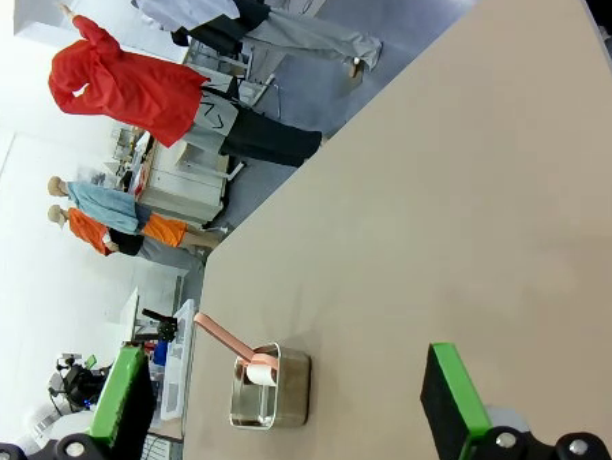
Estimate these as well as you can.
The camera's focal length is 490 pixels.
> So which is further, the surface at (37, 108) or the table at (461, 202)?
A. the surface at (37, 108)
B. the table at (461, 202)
A. the surface at (37, 108)
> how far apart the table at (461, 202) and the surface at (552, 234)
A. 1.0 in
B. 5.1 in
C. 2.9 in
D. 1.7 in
B. 5.1 in
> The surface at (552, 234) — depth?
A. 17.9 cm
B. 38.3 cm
B. 38.3 cm
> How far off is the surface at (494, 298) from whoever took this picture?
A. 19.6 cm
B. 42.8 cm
B. 42.8 cm
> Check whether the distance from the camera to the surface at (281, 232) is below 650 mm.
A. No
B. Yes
A. No
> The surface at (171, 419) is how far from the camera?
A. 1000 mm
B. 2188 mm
B. 2188 mm
